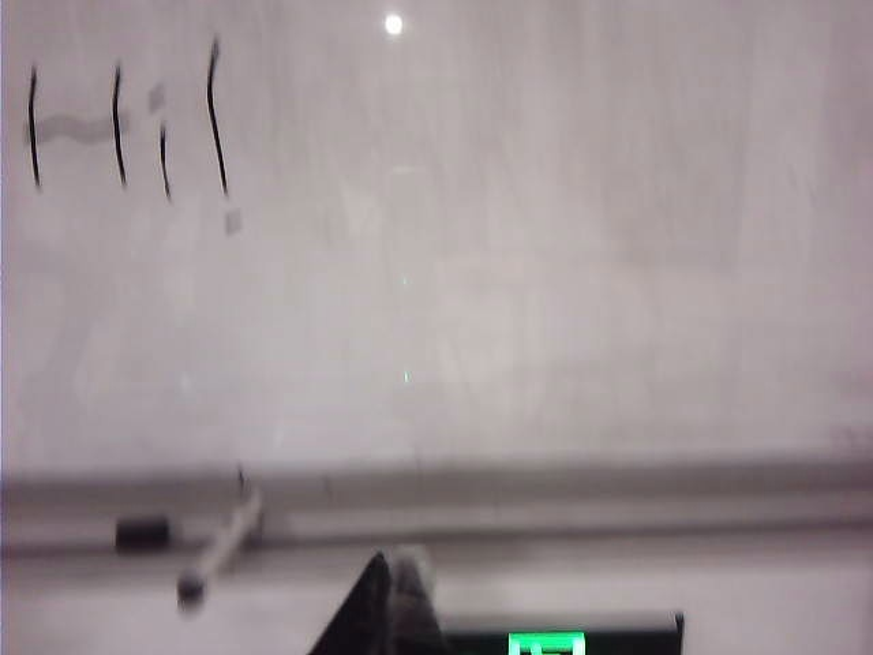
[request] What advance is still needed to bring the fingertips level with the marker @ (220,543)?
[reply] Approximately 7.7 in.
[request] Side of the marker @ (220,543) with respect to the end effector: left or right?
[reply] Left.
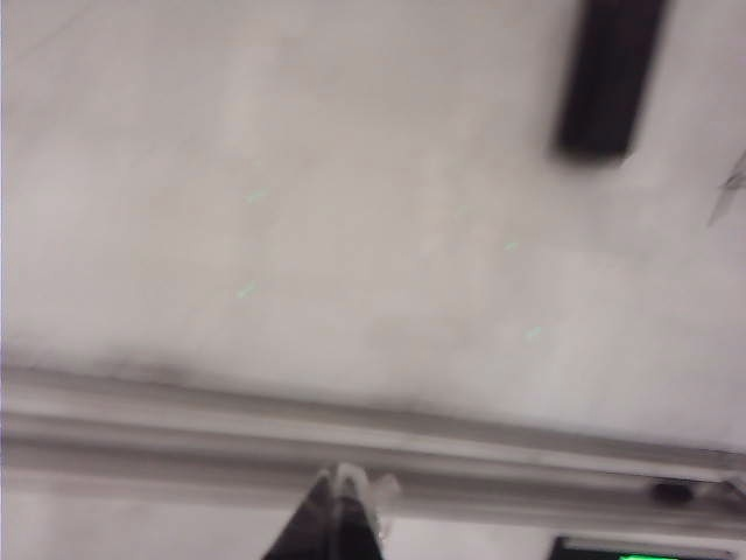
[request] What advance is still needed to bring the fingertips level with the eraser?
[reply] Approximately 13.2 in.
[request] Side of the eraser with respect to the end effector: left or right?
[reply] Right.
